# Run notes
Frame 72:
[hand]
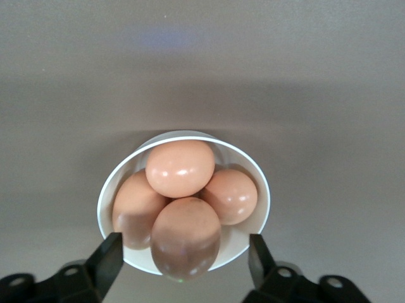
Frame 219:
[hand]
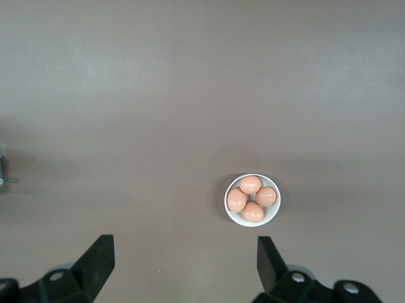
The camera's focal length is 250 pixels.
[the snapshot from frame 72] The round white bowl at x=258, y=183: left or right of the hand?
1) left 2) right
2) right
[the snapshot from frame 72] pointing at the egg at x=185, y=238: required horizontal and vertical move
Left 0.0 inches and up 0.4 inches.
